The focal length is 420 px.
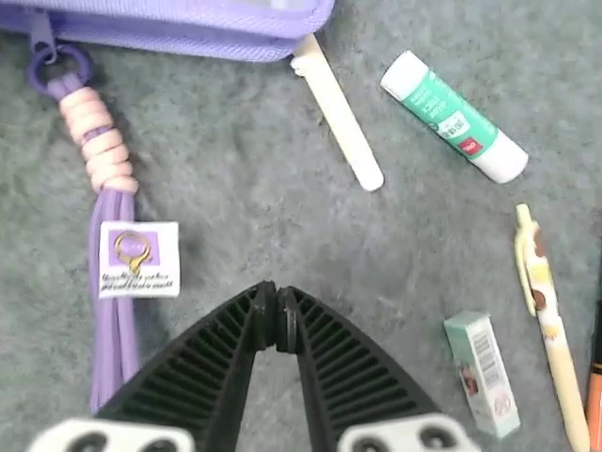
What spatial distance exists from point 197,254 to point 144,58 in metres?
0.087

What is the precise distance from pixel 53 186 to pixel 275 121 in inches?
3.80

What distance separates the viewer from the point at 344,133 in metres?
0.196

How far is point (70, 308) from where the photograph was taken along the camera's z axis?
17.2cm

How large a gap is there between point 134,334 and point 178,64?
117 millimetres

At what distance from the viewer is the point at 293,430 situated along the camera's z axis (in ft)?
0.639

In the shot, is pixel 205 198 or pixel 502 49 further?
pixel 502 49

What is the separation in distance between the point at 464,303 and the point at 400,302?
1.45 inches

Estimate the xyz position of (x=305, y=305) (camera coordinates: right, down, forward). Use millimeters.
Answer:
(-1, 23, 122)

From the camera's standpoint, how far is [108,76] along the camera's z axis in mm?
178

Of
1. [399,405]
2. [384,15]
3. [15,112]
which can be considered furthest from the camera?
[384,15]

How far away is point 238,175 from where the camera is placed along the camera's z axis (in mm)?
191

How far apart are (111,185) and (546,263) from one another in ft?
0.696

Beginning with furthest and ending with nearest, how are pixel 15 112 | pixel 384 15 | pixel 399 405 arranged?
pixel 384 15, pixel 15 112, pixel 399 405

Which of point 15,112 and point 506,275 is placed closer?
point 15,112

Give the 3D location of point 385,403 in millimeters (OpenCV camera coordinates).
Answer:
(15, 35, 84)

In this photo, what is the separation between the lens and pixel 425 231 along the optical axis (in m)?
0.216

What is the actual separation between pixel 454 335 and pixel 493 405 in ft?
0.118

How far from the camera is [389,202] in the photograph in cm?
21.1

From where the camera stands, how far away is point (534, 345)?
232 millimetres

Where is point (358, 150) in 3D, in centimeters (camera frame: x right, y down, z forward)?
(2.2, -3.5, 19.6)

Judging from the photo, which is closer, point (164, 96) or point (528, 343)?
point (164, 96)

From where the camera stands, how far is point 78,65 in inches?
6.88
